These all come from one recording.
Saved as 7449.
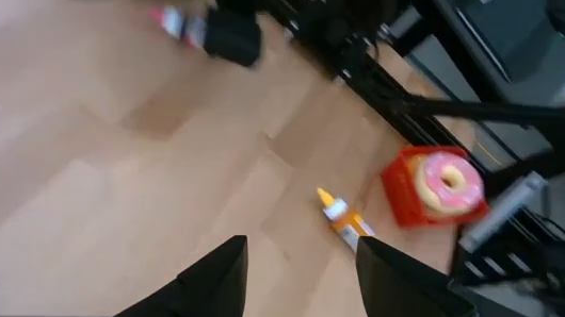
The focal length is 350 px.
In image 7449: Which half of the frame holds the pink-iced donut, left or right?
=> right
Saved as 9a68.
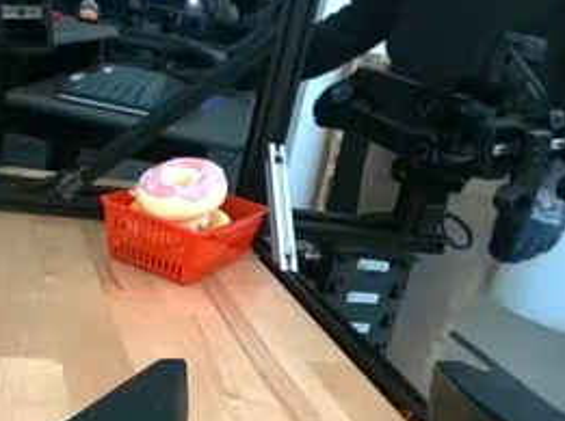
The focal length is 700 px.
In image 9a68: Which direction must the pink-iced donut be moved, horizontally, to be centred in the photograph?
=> right
